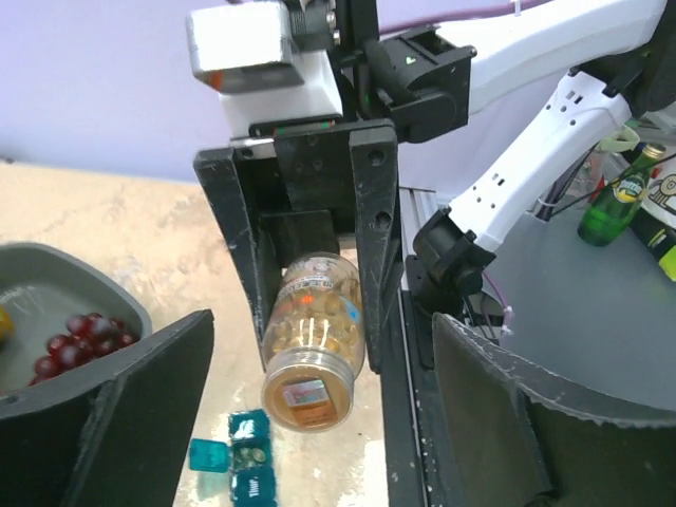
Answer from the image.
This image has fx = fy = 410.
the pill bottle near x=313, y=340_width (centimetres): 5
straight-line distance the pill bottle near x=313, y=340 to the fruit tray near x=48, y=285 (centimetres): 48
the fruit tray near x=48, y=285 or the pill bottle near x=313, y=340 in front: pill bottle
